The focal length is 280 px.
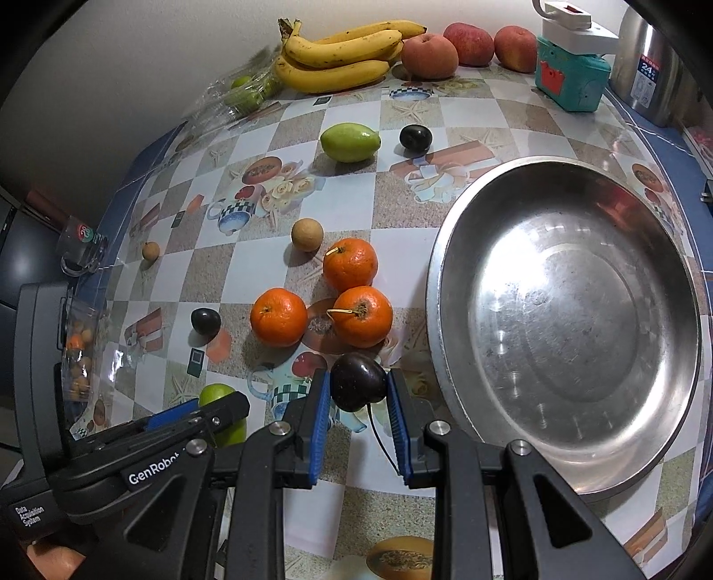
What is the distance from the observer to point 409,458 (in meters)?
0.07

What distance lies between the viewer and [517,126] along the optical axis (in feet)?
0.64

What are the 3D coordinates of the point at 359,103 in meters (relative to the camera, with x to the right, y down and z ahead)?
(0.005, -0.242, 0.260)

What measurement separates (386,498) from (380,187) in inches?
9.30

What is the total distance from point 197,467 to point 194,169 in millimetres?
417

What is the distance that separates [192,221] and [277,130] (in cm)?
15.8

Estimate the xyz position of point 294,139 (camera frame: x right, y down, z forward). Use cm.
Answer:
(-7.1, -19.4, 26.9)

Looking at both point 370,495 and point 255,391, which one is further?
point 255,391

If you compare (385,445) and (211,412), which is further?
(385,445)

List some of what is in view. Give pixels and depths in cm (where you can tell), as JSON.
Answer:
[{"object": "dark plum", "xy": [359, 387], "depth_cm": 11.7}, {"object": "steel pot", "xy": [646, 67]}, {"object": "green mango", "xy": [350, 142], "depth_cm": 20.5}, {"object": "glass cup", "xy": [83, 250]}, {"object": "steel basin", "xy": [446, 277], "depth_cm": 14.9}, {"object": "green fruit", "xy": [214, 395]}]

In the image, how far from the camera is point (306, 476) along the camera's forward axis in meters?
0.06

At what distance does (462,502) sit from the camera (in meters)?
0.05

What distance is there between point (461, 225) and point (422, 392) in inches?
4.22

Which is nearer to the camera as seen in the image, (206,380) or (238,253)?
(206,380)

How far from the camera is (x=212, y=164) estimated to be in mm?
310

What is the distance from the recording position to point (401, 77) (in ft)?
0.88

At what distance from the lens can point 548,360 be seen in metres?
0.14

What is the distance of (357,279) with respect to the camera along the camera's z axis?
171mm
